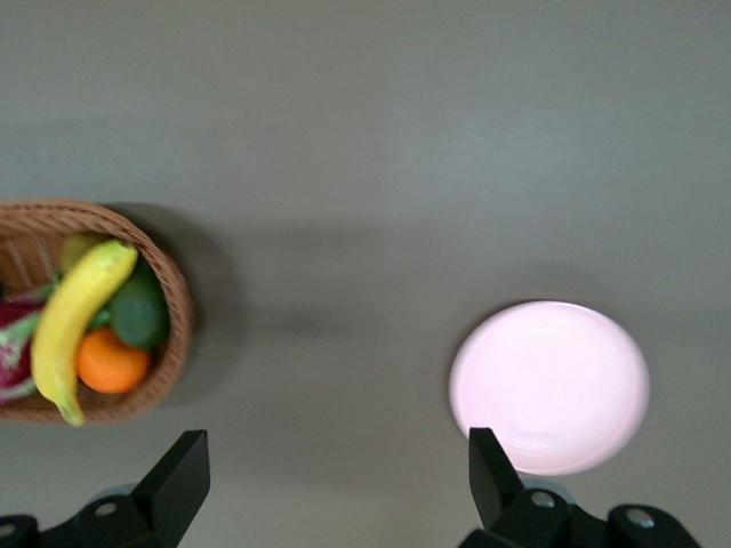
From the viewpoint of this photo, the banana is 42.4 centimeters away.
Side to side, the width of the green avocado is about 6.2 centimeters.
